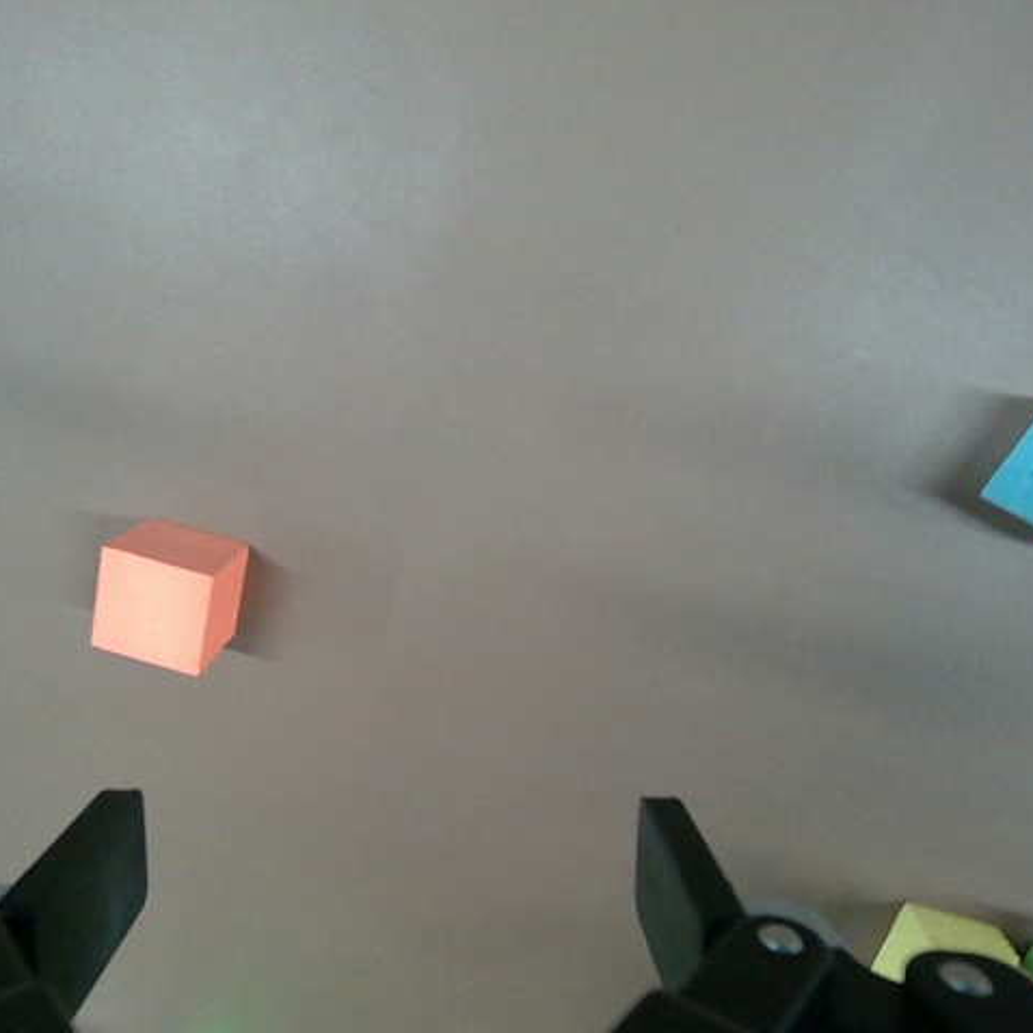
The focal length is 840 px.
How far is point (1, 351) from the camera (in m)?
0.48
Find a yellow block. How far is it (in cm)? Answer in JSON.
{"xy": [921, 930], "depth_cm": 49.6}
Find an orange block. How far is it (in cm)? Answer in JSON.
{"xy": [167, 606], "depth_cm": 44.5}
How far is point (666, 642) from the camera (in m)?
0.49
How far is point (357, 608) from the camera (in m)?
0.50
